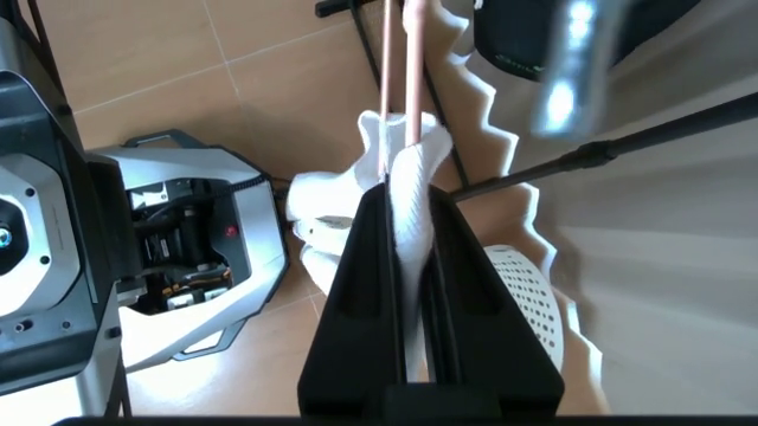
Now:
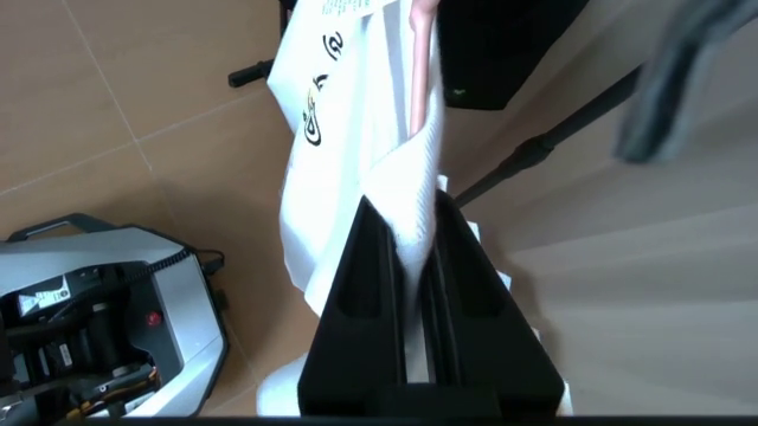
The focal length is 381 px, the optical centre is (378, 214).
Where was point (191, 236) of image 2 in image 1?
[268, 160]
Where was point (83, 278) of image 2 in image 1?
[178, 187]
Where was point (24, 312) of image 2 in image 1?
[135, 207]
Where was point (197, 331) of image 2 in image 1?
[264, 248]
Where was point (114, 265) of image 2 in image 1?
[203, 180]
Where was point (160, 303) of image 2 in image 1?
[237, 219]
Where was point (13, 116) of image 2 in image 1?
[127, 28]
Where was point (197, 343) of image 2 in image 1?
[264, 257]
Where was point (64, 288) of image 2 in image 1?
[164, 192]
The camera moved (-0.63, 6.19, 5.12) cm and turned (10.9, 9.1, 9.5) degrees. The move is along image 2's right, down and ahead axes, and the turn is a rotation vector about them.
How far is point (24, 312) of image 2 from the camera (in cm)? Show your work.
Match in image 1: (135, 207)
Lens distortion: too large to triangulate
Depth ~ 77.9 cm
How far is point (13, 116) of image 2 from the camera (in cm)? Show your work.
Match in image 1: (127, 28)
Lens distortion: too large to triangulate
Depth ~ 104.4 cm
